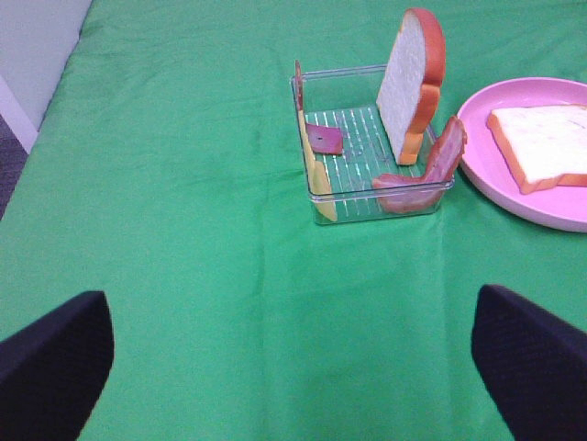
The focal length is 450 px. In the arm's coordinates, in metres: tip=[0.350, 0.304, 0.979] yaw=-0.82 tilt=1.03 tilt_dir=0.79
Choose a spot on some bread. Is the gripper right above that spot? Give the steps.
Bread: pixel (541, 140)
Going straight down, the gripper lands: below the picture
Error right in the picture ≈ 0.248 m
Error up in the picture ≈ 0.287 m
Picture right, in the arm's axes = (cos(yaw), sin(yaw)) = (cos(-0.82), sin(-0.82)) = (0.682, -0.731)
Picture up, in the arm's axes = (-sin(yaw), cos(yaw)) = (0.731, 0.682)
Move = error right · picture right + error up · picture up = 0.248 · (0.682, -0.731) + 0.287 · (0.731, 0.682) = (0.379, 0.014) m
Target = tip + move = (0.350, 0.304) + (0.379, 0.014) = (0.729, 0.318) m
Length of the move = √(0.379² + 0.014²) = 0.379 m
Lined up (within 0.02 m)? 0.379 ≥ 0.02, so no
